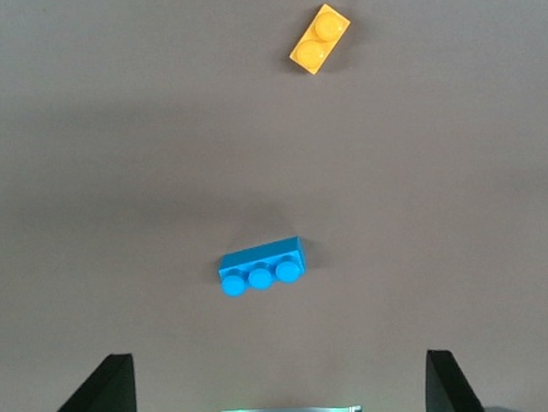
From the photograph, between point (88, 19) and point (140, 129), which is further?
point (140, 129)

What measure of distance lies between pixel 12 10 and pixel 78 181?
19.0 cm

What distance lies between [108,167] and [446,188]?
1.278ft

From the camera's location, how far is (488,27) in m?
0.49

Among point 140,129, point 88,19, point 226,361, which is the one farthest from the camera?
point 226,361

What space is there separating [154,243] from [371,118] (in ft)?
0.97

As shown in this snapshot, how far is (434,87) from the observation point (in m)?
0.52

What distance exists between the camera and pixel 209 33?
1.673ft

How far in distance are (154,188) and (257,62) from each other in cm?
18.8

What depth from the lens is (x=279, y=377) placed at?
2.225 feet

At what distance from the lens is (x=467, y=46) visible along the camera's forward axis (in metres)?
0.50

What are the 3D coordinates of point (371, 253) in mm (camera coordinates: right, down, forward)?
(120, 58, 600)

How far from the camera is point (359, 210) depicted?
0.58m

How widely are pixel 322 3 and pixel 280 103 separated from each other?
11.4 centimetres

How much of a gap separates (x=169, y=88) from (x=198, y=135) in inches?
2.33

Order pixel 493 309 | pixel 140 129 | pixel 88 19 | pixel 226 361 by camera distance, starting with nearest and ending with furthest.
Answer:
pixel 88 19, pixel 140 129, pixel 493 309, pixel 226 361

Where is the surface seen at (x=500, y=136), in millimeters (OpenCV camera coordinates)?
(257, -78, 536)

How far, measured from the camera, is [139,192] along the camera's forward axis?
0.58 m

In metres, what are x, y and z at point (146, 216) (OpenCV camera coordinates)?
(-0.148, 0.012, 0.594)

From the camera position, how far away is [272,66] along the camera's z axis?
1.706 ft

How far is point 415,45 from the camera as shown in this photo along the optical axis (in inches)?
19.81

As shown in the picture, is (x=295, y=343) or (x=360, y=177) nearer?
(x=360, y=177)
